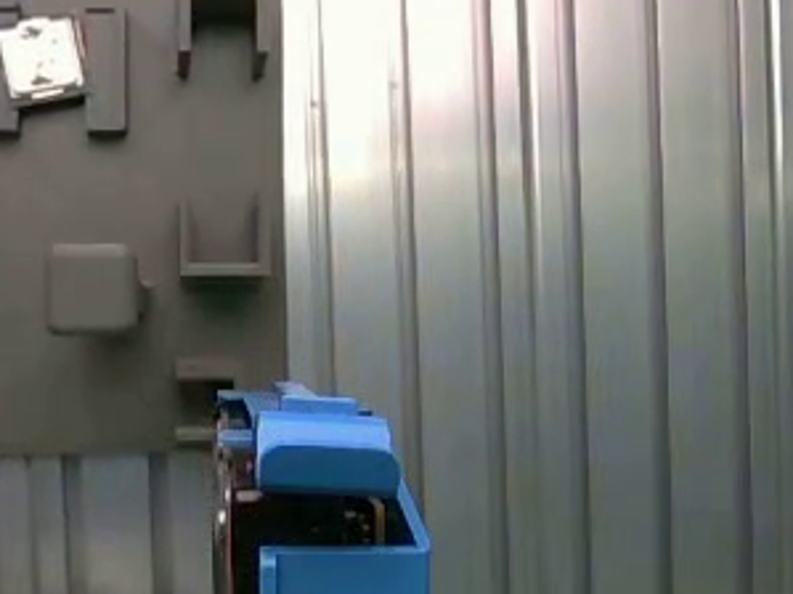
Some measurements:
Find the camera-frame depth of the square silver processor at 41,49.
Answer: 45.9 cm
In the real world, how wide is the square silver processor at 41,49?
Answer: 3.5 cm
